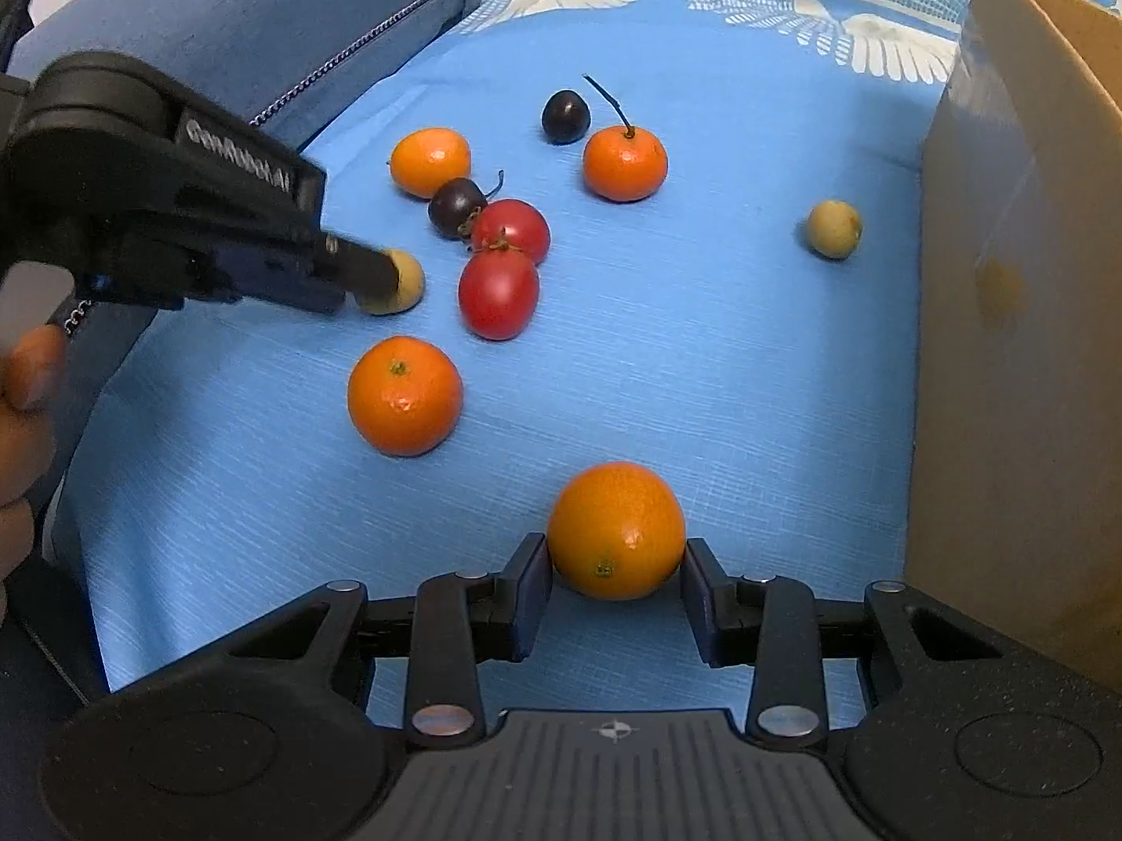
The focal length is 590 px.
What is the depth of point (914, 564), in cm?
16.1
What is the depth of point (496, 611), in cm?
9.4
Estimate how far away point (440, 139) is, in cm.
25.0
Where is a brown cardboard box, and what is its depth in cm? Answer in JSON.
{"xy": [1082, 483], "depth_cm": 8.5}
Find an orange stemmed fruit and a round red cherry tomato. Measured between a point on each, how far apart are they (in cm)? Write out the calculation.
Orange stemmed fruit: at (615, 525), depth: about 12.5 cm
Round red cherry tomato: at (515, 221), depth: about 22.1 cm
Gap in the image plane: about 10.8 cm
Depth gap = 22.1 - 12.5 = 9.6 cm
Total distance = sqrt(gap in the image plane^2 + depth gap^2) = sqrt(10.8^2 + 9.6^2) = 14.4 cm
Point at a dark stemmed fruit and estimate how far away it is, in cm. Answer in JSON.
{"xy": [564, 118], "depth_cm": 27.7}
